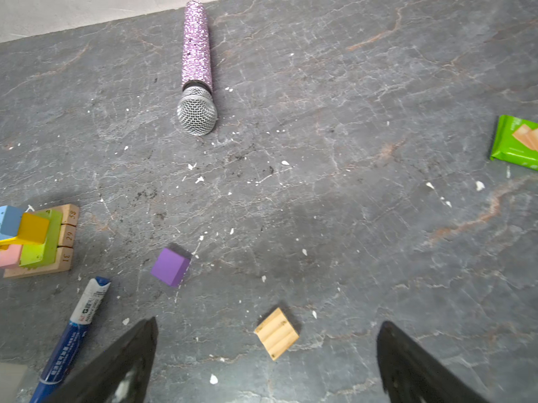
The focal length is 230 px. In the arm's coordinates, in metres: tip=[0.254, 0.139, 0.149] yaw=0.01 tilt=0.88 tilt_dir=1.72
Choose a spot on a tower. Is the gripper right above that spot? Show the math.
Tower: at (27, 240)
Where the gripper would land: (287, 315)
Offset right in the image: about -0.274 m
Offset up in the image: about 0.070 m
Image right, in the arm's axes = (cos(yaw), sin(yaw)) = (cos(0.01), sin(0.01)) = (1.000, 0.010)
Image up, in the arm's axes = (-sin(yaw), cos(yaw)) = (-0.010, 1.000)
Move = offset right * image right + offset up * image up = -0.274 * (1.000, 0.010) + 0.070 * (-0.010, 1.000) = (-0.275, 0.067) m
Target = tip + move = (0.254, 0.139) + (-0.275, 0.067) = (-0.021, 0.206) m
Distance to move = sqrt((-0.275)^2 + 0.067^2) = 0.283 m
Lined up (within 0.02 m)? 0.283 >= 0.02, so no
